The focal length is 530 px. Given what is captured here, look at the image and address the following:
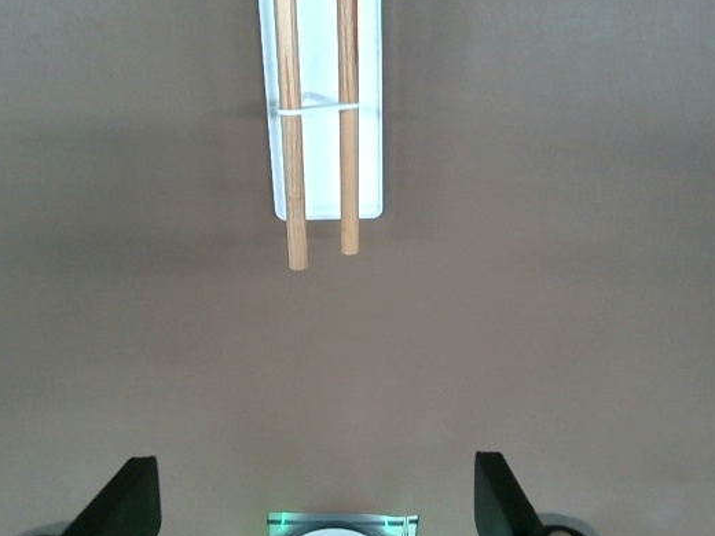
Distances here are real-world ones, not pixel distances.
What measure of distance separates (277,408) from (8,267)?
0.322 meters

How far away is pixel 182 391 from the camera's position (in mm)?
607

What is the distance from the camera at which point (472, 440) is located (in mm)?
646

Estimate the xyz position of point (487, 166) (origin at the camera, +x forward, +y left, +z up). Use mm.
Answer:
(517, -126, 98)

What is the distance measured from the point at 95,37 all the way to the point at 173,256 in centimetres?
21.3

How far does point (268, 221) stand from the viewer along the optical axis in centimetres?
53.3

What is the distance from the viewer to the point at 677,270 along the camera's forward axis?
56.6 centimetres

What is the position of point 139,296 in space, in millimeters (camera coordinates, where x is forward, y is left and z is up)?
(560, 230, -30)

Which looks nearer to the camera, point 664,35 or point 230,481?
point 664,35

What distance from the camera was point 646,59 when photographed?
48.4 cm

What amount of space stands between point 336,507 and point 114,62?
0.567 metres

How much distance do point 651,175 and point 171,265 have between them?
49.2 centimetres

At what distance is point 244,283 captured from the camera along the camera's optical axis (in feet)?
1.831

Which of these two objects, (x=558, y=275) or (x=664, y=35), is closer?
(x=664, y=35)

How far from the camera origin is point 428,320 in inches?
22.90

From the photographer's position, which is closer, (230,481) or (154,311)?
(154,311)

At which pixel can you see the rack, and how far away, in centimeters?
[323,77], 46.8 centimeters

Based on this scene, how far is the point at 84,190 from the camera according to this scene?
51.5 centimetres
